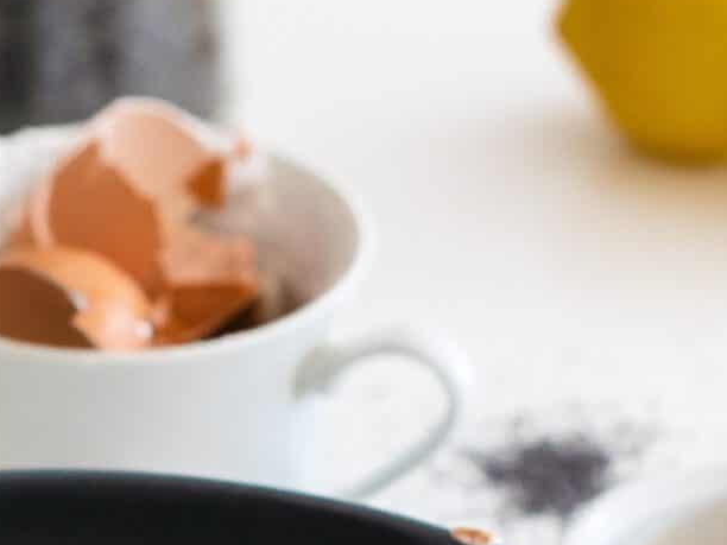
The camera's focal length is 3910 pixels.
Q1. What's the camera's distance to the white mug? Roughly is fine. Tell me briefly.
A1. Somewhere near 67 centimetres.

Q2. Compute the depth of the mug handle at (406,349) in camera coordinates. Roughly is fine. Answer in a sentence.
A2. It's 69 centimetres away.

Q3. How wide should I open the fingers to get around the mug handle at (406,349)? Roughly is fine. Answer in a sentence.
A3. It's about 3 centimetres across.

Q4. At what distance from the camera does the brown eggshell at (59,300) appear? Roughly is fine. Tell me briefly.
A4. Looks like 67 centimetres.

